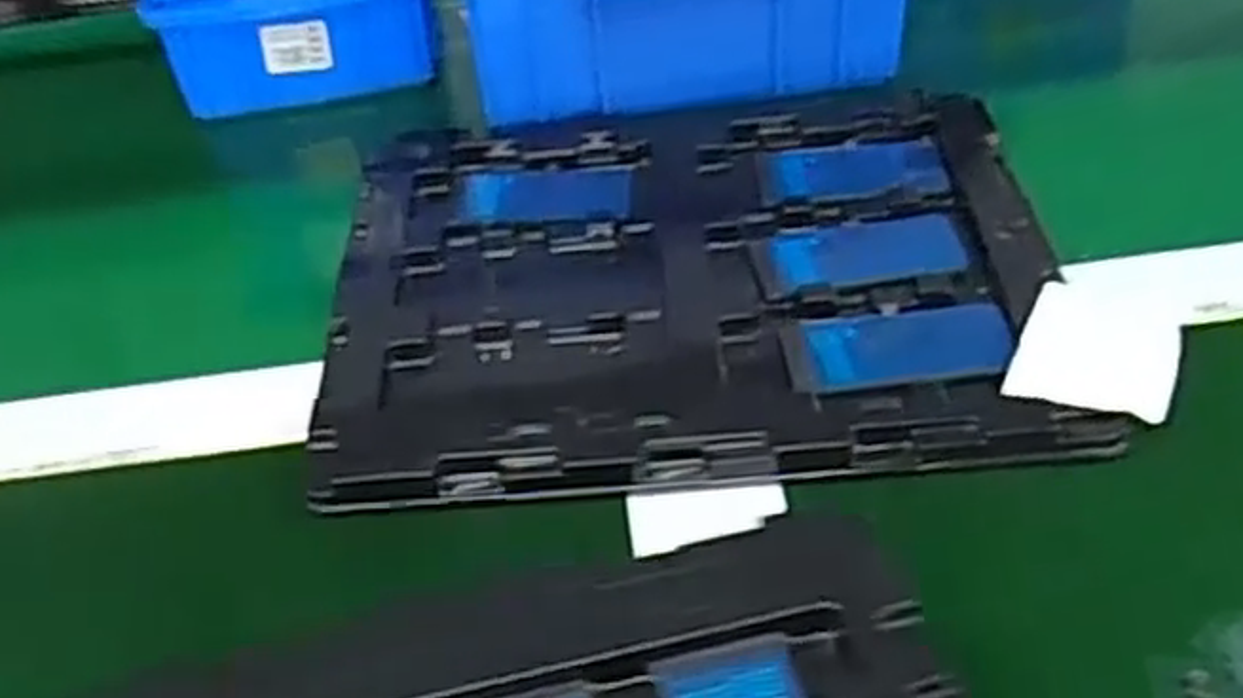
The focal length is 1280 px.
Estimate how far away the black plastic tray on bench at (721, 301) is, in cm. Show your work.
Endpoints: (307, 486), (1130, 424)
Real size ≈ 32.3 cm
Size in the image = √((1130 - 307)² + (486 - 424)²) = 825 px
Distance from the camera = focal length · real size / size in the image = 1280 · 32.3 / 825 = 50.1 cm
